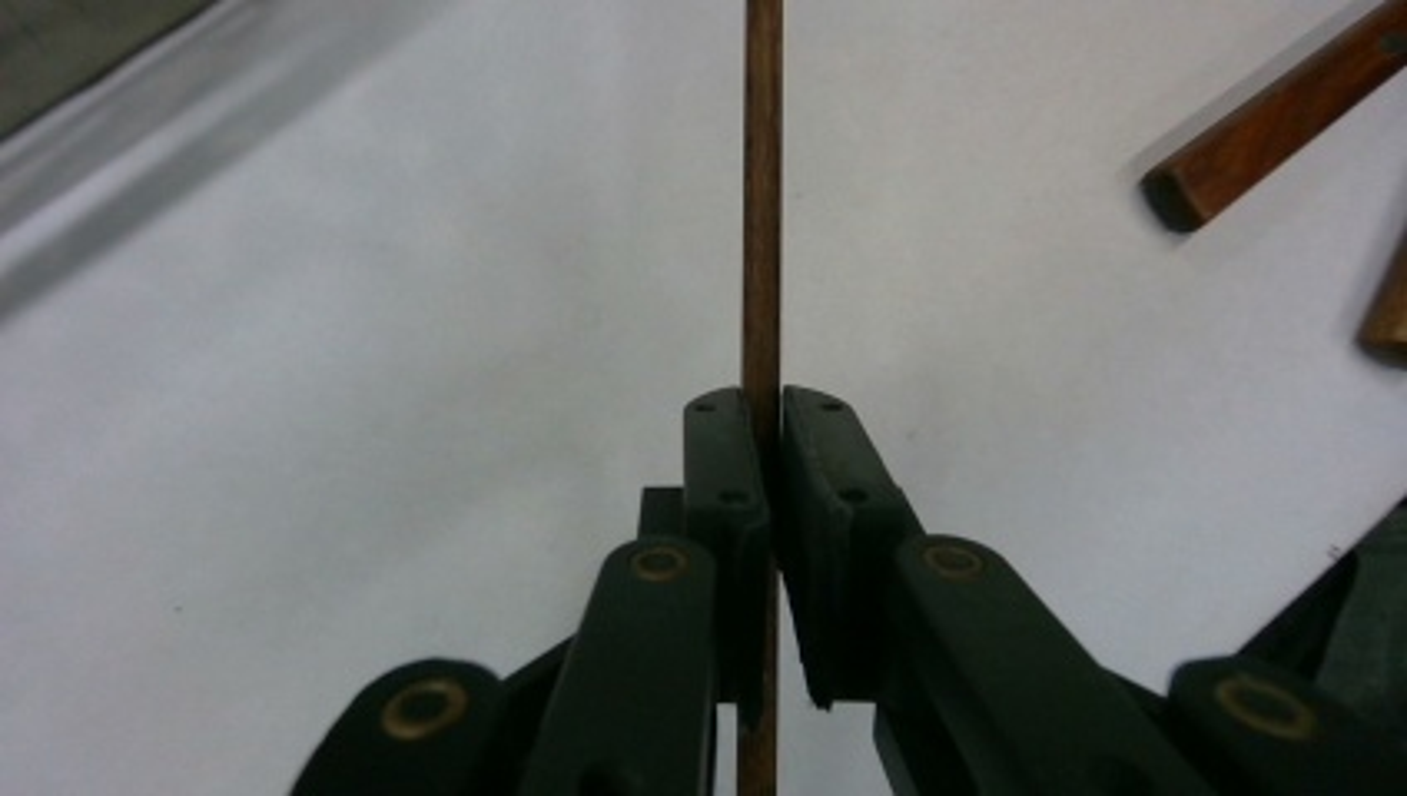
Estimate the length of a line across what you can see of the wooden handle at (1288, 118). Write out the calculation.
Real size: about 1.4 cm
Edges: (1267, 89), (1304, 140)
Size in pixels = sqrt((1304 - 1267)^2 + (140 - 89)^2) = 63 px
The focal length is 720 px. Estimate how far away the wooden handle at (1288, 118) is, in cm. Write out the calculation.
Distance from the camera = focal length * real size / size in pixels = 720 * 1.4 / 63 = 16.0 cm
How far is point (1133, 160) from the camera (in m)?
0.161
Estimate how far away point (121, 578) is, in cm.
13.5
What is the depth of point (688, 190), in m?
0.149
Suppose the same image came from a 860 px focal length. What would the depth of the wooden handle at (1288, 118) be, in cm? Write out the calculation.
Distance from the camera = focal length * real size / size in pixels = 860 * 1.4 / 63 = 19.1 cm
